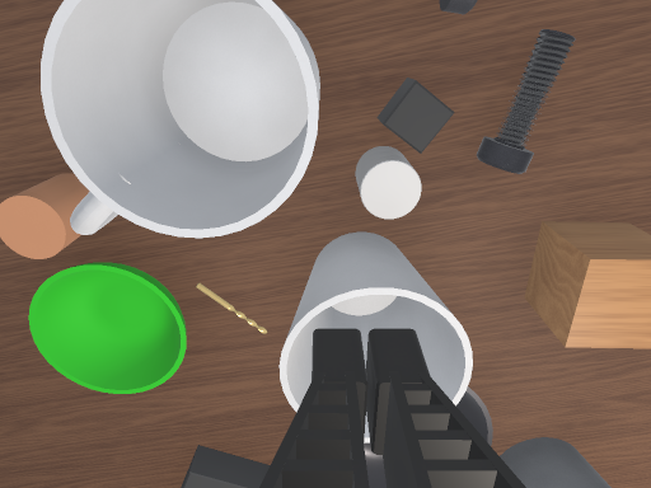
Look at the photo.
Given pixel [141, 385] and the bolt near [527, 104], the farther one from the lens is pixel [141, 385].
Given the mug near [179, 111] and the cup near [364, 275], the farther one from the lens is the mug.
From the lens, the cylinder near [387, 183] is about 20.3 cm away.
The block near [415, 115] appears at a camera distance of 20.1 cm.
